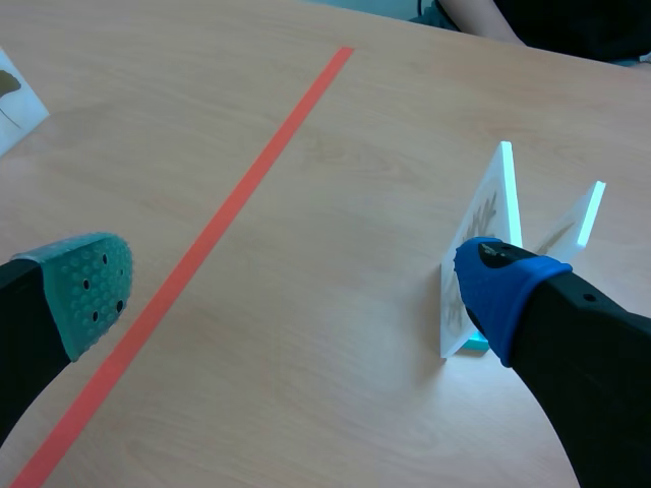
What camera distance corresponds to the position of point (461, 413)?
0.300 meters

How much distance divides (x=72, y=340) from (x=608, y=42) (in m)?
0.880

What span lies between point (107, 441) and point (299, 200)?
0.262m

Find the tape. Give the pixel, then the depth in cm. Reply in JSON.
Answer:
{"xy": [204, 239], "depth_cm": 38.8}

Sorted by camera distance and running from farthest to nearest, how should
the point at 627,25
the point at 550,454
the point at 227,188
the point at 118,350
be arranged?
the point at 627,25 > the point at 227,188 > the point at 118,350 > the point at 550,454

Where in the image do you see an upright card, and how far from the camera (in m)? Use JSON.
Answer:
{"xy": [480, 218], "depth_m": 0.256}

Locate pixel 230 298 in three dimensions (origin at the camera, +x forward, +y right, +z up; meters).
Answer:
(0.355, -0.090, -0.050)

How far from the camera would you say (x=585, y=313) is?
71 millimetres

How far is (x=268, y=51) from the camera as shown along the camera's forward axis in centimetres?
55.0

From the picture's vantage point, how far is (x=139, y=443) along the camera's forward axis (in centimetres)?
29.3

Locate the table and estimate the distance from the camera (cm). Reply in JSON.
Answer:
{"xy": [336, 367], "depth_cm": 32.1}

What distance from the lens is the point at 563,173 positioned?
1.386ft

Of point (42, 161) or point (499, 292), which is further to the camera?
point (42, 161)

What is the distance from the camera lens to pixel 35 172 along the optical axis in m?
0.441

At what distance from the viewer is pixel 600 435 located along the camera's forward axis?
0.068 m

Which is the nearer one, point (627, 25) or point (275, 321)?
point (275, 321)

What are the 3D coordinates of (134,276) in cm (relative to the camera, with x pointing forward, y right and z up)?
(36.7, -18.3, -3.1)

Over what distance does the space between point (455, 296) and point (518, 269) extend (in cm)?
22.4

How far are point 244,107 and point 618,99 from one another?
1.513 ft

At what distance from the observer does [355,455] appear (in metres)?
0.287
